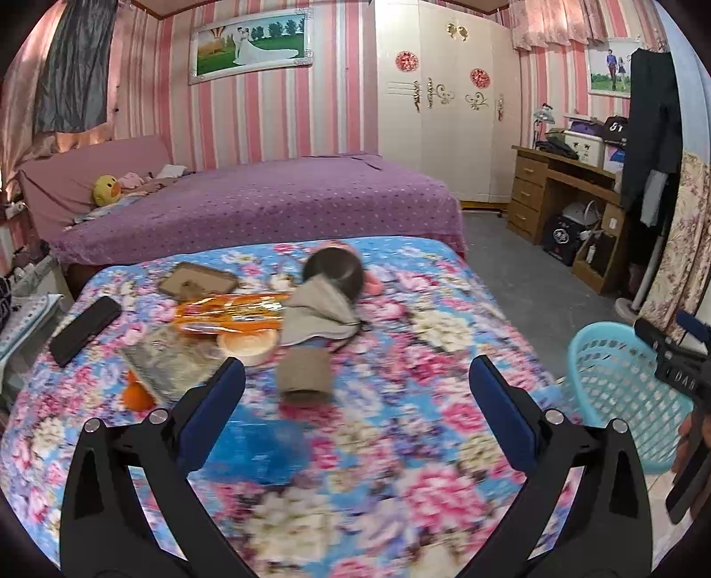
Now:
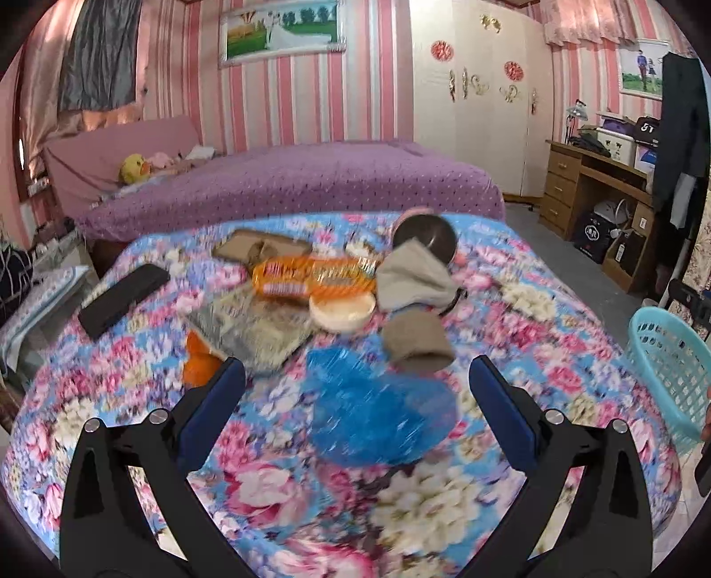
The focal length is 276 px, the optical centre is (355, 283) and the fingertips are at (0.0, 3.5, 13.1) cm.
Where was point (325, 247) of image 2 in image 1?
[253, 280]
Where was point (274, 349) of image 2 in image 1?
[190, 380]
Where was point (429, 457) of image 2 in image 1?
[300, 483]
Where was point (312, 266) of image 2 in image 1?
[230, 302]
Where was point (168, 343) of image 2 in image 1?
[116, 371]
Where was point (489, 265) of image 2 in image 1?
[408, 292]
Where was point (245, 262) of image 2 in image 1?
[178, 298]
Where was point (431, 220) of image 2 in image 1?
[340, 253]
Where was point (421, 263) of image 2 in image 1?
[324, 299]
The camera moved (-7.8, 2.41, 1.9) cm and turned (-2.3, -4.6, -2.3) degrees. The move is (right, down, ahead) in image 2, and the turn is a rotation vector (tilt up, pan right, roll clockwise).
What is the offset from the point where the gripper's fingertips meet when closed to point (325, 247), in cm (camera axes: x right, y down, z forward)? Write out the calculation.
Same point in image 1: (253, 280)
Lens distortion: too large to triangulate
Depth by eye ~ 37.2 cm
Right of the camera = (x - centre x) * depth / focal length = (325 - 355) * 37.2 / 276 = -4.0 cm
Down from the camera = (y - centre y) * depth / focal length = (247 - 283) * 37.2 / 276 = -4.9 cm
Offset = (right, down, depth) - fingertips = (-4.0, -4.9, 37.2) - (0.0, 3.5, 13.1) = (-4.0, -8.4, 24.1) cm
Would the fingertips close on that exact spot? no
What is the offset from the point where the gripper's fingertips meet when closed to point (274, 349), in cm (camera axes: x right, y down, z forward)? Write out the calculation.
Same point in image 1: (190, 380)
Lens distortion: too large to triangulate
Depth by eye ~ 21.4 cm
Right of the camera ~ -6.6 cm
Down from the camera ~ 5.4 cm
Offset = (right, down, depth) - fingertips = (-6.6, 5.4, 21.4) - (0.0, 3.5, 13.1) = (-6.6, 1.9, 8.3) cm
Would the fingertips close on that exact spot? no
